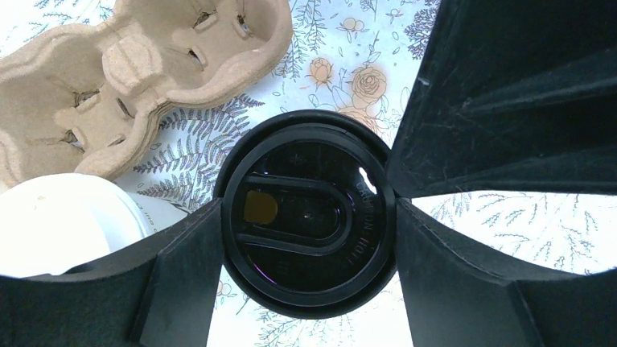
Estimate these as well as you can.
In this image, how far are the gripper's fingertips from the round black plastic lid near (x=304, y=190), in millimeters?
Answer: 12 millimeters
